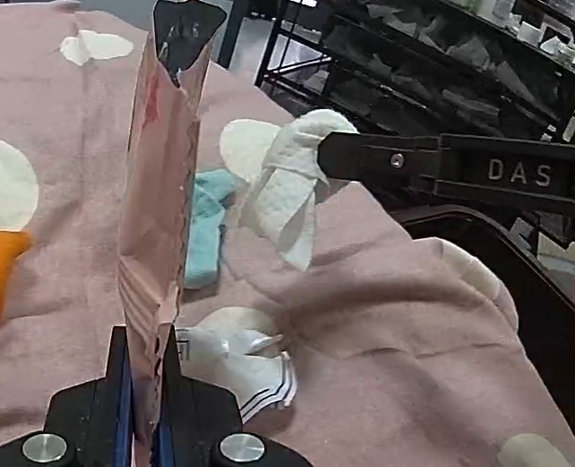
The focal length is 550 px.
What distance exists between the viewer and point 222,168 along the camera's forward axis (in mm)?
360

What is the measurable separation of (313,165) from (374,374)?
3.86 inches

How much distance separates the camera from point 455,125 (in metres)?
0.789

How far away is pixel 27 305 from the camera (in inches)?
9.66

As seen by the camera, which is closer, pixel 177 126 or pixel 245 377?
pixel 177 126

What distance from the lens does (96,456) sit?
3.01 inches

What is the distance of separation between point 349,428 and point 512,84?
0.659 metres

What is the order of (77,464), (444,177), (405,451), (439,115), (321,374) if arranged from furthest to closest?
1. (439,115)
2. (321,374)
3. (405,451)
4. (444,177)
5. (77,464)

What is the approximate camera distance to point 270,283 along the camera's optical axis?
0.947 ft

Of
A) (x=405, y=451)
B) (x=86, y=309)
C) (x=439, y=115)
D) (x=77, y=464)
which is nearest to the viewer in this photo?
(x=77, y=464)

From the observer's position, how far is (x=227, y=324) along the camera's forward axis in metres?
0.265

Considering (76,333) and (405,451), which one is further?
(76,333)

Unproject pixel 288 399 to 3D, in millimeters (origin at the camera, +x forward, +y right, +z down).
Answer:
(206, 3, 63)

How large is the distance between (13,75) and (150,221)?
12.92 inches

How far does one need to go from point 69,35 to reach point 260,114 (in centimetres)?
17.7

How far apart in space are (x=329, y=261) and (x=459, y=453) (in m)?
0.132

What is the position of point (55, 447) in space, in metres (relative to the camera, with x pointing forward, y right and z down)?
(0.074, -0.034, 0.033)

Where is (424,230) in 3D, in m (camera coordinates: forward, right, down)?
(0.560, 0.144, -0.002)

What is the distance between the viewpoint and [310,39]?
83.8cm

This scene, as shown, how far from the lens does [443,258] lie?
333 mm

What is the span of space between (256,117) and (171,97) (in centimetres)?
32.7

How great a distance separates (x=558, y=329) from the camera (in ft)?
1.774

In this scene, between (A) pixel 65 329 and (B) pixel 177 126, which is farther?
(A) pixel 65 329
